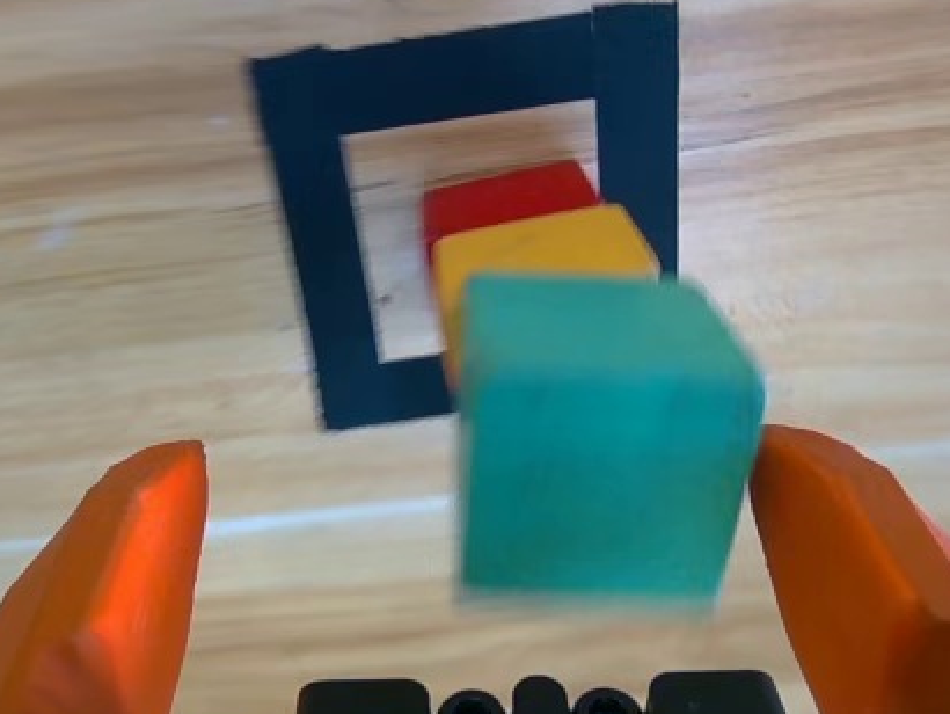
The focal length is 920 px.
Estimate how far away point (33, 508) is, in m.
0.283
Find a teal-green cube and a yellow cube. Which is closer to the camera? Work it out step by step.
Teal-green cube: pixel (612, 392), depth ≈ 12.5 cm
Yellow cube: pixel (596, 242), depth ≈ 17.9 cm
Depths: 12.5 < 17.9
Answer: teal-green cube
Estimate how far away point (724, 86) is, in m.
0.220
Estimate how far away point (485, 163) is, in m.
0.229
